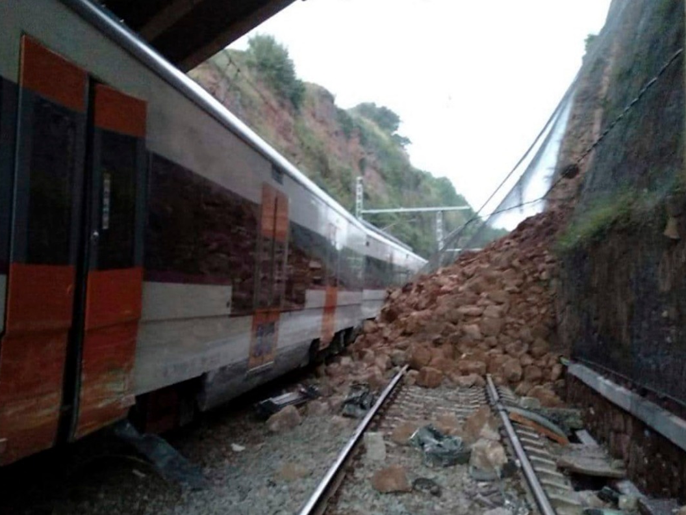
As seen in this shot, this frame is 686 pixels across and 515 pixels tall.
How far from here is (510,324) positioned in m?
14.5

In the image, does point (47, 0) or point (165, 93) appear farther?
point (165, 93)

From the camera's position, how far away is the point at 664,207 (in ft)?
21.4

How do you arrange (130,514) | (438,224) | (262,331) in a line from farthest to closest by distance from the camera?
(438,224)
(262,331)
(130,514)

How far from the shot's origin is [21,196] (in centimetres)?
333

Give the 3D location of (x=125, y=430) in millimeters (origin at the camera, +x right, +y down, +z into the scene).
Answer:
(-1422, 1133, 4661)

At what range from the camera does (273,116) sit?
116 ft

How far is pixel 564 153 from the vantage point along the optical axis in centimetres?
1566

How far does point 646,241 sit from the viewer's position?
7.03 metres

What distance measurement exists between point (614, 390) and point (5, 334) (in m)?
6.25

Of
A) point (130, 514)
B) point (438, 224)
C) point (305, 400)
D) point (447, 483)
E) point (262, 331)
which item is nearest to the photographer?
point (130, 514)

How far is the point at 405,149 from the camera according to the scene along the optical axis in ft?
225

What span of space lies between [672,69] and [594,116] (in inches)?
289

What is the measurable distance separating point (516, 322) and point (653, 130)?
6328mm

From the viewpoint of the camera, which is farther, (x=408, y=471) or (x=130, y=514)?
(x=408, y=471)

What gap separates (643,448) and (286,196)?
4608 millimetres

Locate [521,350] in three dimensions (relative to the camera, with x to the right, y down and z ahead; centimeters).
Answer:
(328, 171, 1348)

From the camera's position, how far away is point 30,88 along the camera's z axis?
11.1 feet

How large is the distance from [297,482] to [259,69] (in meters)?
32.8

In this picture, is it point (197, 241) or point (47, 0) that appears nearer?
point (47, 0)

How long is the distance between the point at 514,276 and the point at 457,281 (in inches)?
86.9

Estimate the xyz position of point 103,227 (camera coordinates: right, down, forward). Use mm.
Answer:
(-1384, -171, 4112)

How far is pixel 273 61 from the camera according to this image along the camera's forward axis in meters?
37.1
